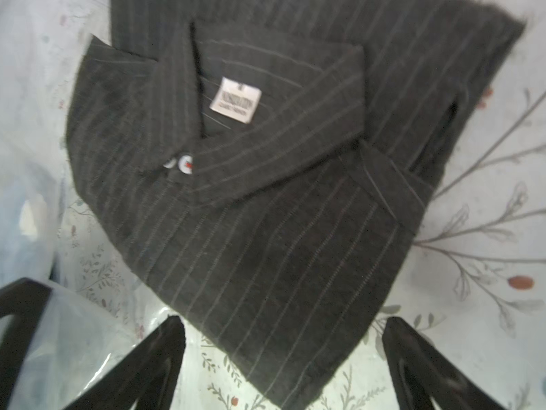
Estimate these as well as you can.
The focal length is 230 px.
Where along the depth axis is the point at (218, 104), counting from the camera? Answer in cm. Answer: 15.6 cm
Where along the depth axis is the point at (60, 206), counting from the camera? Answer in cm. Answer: 31.2 cm
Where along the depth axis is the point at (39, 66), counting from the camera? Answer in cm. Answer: 38.5 cm
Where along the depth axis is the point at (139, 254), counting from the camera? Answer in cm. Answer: 15.9 cm
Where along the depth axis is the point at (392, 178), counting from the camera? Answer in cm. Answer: 10.8 cm
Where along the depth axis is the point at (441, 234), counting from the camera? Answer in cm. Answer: 10.8 cm
